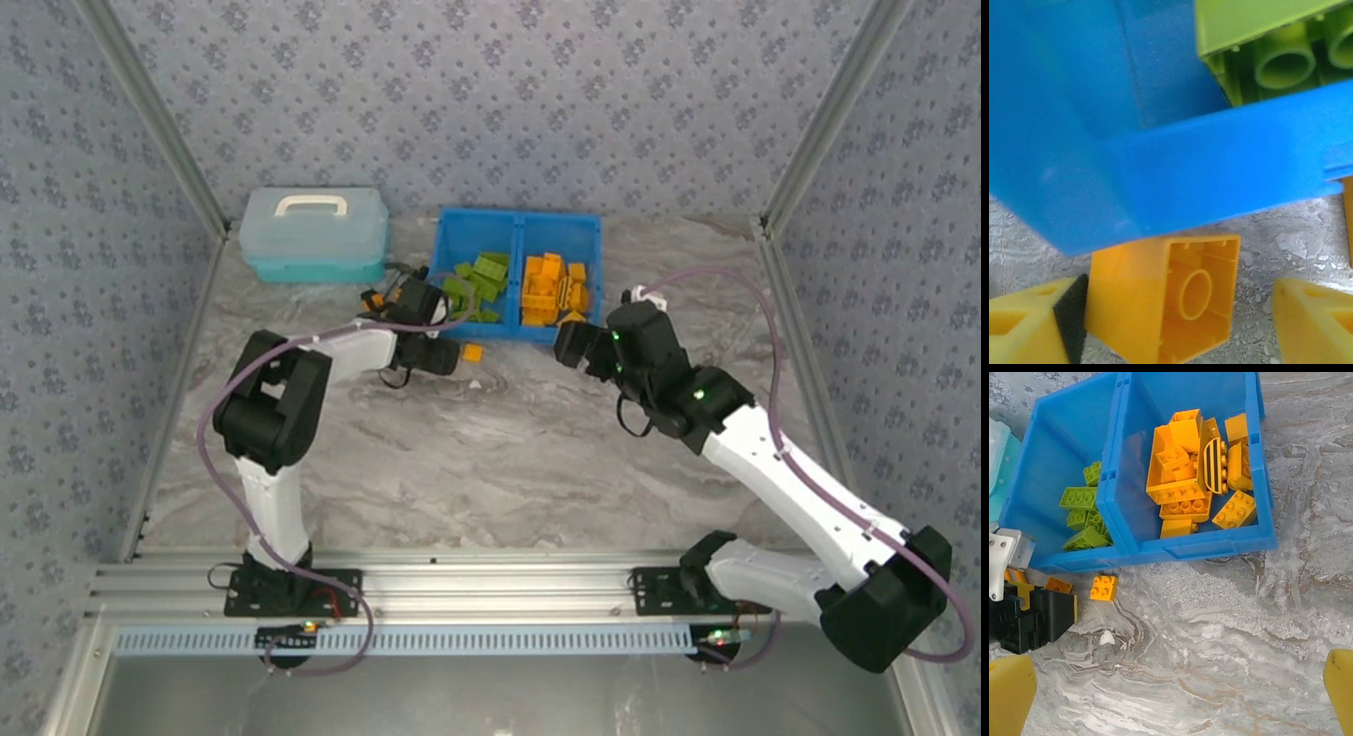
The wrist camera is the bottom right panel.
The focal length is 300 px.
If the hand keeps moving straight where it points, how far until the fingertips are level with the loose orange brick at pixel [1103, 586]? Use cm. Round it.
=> Roughly 26 centimeters
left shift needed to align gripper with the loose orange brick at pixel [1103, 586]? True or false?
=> True
